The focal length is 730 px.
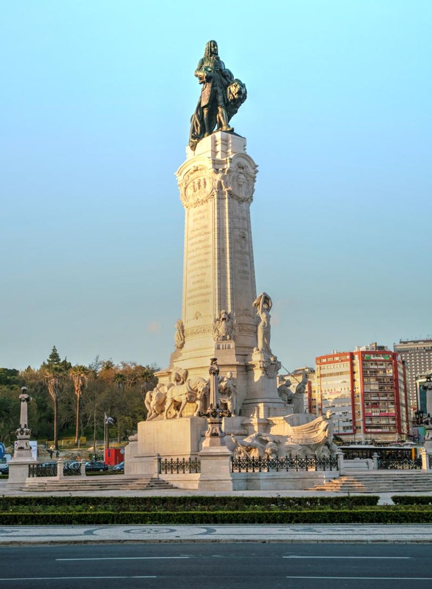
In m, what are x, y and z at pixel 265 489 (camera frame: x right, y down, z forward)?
(1.95, 7.71, 28.83)

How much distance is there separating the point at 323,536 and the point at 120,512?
18.3ft

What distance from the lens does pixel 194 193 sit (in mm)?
40438

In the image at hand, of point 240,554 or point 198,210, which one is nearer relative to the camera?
point 240,554

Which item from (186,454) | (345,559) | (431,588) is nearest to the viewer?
(431,588)

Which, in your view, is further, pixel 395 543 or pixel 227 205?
pixel 227 205

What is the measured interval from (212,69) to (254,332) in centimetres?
1587

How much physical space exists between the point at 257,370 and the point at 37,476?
1208 centimetres

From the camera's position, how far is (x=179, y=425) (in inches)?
1375

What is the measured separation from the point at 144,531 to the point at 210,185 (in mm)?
26182

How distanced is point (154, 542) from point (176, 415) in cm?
2181

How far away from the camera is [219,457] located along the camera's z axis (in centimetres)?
2894

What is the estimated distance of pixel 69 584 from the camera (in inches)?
395

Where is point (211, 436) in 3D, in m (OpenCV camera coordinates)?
(-0.17, 5.72, 29.48)

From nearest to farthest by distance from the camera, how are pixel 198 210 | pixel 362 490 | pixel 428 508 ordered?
1. pixel 428 508
2. pixel 362 490
3. pixel 198 210

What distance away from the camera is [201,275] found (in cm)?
3906

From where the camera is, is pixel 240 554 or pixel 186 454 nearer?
pixel 240 554

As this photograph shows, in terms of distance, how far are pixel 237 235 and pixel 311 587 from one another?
3026 centimetres

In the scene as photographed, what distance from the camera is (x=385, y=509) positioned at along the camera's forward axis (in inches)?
729

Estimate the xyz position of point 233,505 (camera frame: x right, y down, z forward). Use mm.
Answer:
(482, 5869, 20312)

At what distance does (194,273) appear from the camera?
3959 cm

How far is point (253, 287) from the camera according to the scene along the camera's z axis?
129 ft

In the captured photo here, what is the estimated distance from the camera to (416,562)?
11.9m
